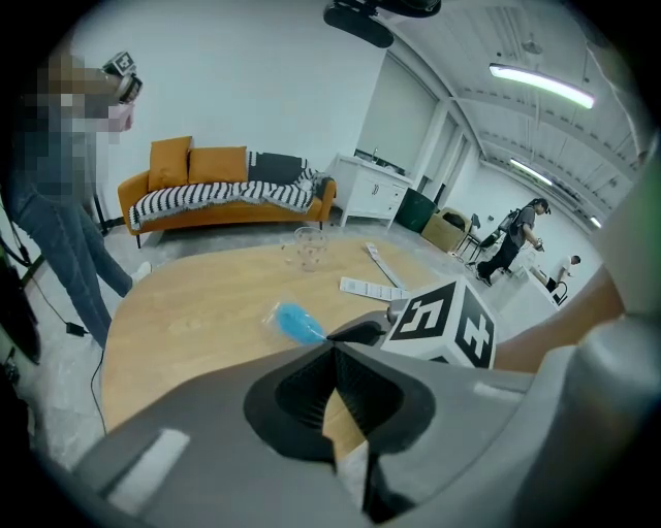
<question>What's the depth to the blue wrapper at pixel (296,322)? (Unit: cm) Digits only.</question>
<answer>23.8</answer>
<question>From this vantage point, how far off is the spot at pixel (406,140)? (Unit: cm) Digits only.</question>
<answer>214.3</answer>
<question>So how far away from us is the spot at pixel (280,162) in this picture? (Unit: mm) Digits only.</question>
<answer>1435</answer>
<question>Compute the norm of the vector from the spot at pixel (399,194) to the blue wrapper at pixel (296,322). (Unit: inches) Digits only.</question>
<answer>91.5</answer>
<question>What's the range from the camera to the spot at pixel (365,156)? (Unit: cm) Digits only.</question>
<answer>206.8</answer>
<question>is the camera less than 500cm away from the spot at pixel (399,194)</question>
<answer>yep</answer>
